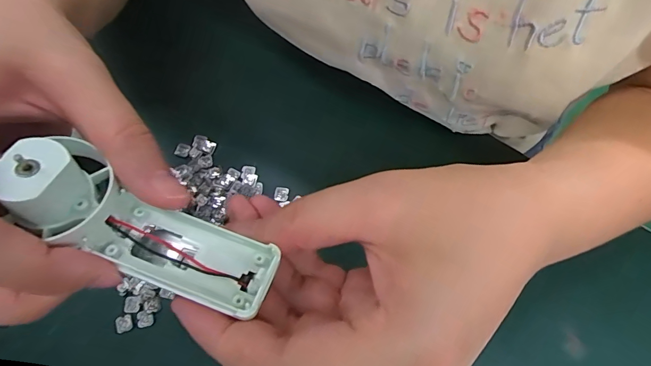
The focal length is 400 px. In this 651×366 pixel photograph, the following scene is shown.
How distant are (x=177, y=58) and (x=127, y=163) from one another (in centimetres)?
18.1

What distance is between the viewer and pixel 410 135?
1.192 feet

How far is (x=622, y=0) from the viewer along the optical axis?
0.551ft

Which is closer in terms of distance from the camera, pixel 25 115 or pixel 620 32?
pixel 25 115

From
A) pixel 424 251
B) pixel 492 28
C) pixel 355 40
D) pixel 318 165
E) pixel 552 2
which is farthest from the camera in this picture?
pixel 318 165

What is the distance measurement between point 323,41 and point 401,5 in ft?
0.21

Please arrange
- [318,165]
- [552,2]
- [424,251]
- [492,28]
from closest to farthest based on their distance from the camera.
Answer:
[424,251], [552,2], [492,28], [318,165]

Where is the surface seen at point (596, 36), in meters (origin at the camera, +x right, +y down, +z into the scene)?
(0.124, -0.067, 0.182)

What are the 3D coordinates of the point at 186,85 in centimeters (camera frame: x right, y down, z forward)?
(-10.1, -7.1, 29.5)

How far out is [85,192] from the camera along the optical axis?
0.13m

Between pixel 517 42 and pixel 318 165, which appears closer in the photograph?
pixel 517 42

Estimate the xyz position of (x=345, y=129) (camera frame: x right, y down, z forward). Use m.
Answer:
(0.018, -0.048, 0.355)

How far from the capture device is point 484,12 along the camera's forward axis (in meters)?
0.19

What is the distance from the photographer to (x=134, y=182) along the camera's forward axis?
13.1 cm

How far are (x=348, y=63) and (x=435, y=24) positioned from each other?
78mm

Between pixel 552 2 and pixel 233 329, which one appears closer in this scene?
pixel 233 329

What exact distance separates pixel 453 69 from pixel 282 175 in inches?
6.65

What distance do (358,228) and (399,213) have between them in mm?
14

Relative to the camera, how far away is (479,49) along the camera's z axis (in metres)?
0.20

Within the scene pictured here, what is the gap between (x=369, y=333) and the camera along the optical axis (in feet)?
0.35

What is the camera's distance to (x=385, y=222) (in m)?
0.12

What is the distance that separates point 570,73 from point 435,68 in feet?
0.22

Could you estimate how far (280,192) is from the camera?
298mm
